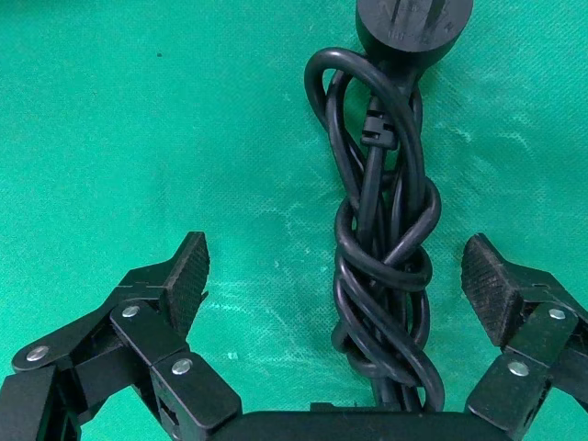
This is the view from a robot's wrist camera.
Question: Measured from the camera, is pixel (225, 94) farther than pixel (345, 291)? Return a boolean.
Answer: True

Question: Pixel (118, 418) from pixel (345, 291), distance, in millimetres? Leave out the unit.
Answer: 145

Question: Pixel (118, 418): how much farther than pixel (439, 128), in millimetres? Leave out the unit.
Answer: 54

